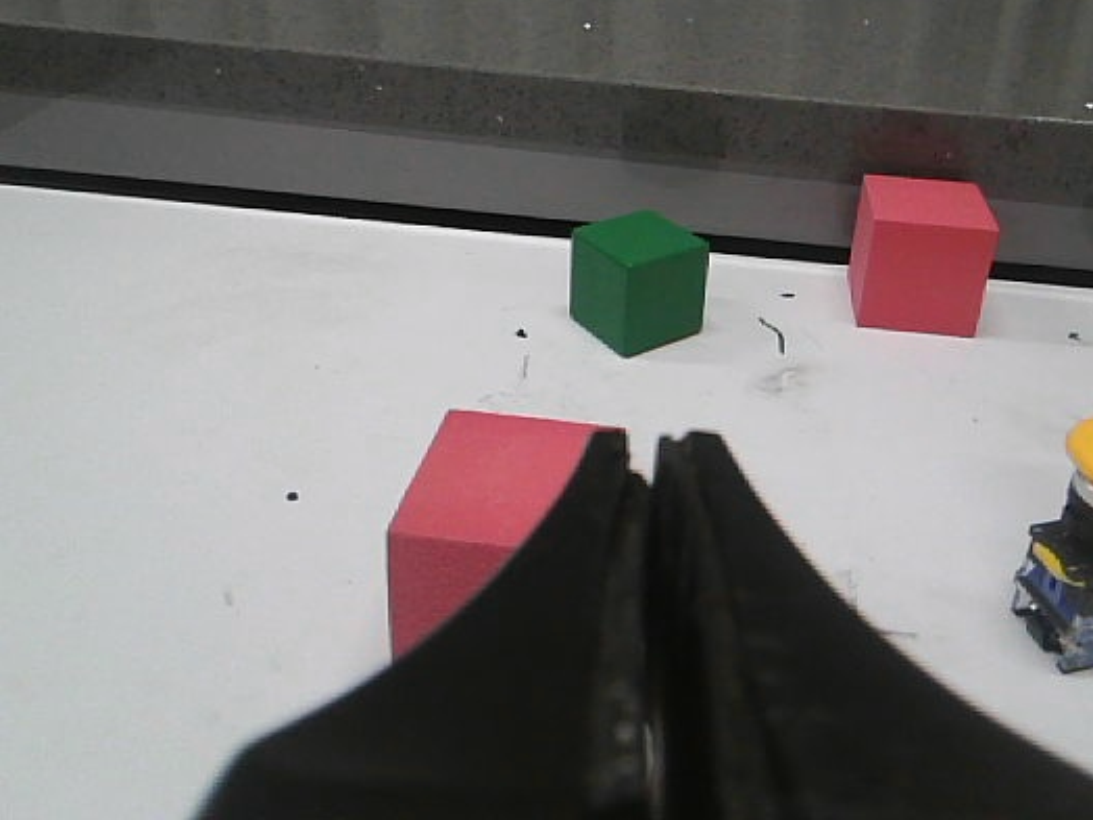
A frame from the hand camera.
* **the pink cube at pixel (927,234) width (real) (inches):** 2.8
